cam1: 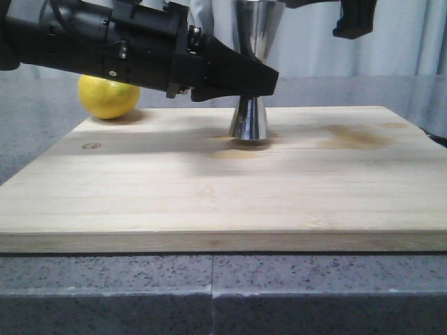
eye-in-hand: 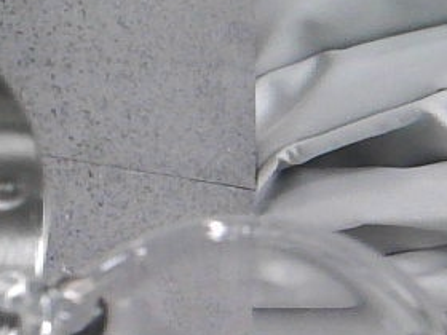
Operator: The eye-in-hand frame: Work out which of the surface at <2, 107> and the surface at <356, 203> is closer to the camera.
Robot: surface at <2, 107>
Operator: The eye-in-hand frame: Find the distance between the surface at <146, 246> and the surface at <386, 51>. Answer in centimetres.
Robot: 46.6
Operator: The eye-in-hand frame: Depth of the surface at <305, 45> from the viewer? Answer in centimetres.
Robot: 57.3
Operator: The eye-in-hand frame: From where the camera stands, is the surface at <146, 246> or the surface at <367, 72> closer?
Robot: surface at <146, 246>
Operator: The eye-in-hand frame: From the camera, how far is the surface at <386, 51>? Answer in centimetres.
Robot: 53.9
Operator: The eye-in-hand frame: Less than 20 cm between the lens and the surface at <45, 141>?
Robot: No.
